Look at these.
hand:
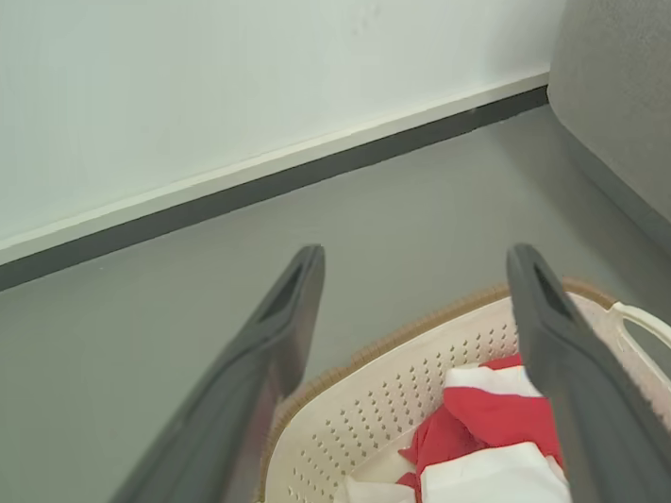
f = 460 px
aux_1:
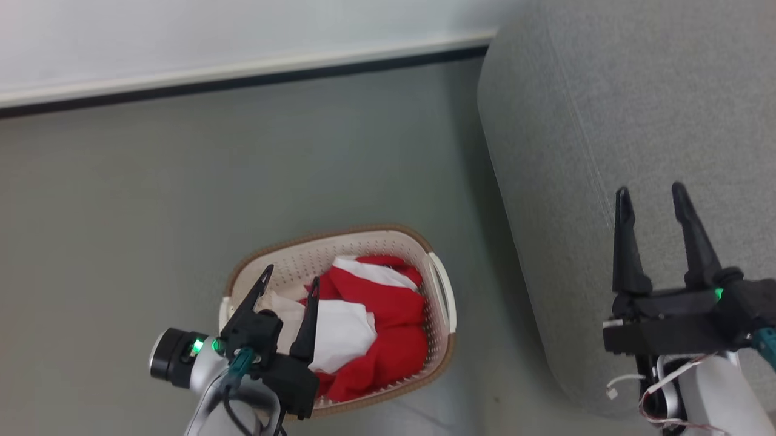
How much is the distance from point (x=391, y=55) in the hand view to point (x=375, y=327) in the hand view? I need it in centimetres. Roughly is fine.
approximately 33 centimeters
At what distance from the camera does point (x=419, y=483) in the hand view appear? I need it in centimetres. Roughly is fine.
approximately 37 centimeters
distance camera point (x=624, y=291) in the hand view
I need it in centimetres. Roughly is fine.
approximately 48 centimeters
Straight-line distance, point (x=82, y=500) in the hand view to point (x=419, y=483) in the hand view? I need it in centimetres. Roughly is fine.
approximately 32 centimeters
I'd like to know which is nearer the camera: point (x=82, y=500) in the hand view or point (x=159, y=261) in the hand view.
point (x=82, y=500) in the hand view
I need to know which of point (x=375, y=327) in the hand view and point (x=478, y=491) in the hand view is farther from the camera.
point (x=375, y=327) in the hand view
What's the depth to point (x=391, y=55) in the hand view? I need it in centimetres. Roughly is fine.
approximately 56 centimeters
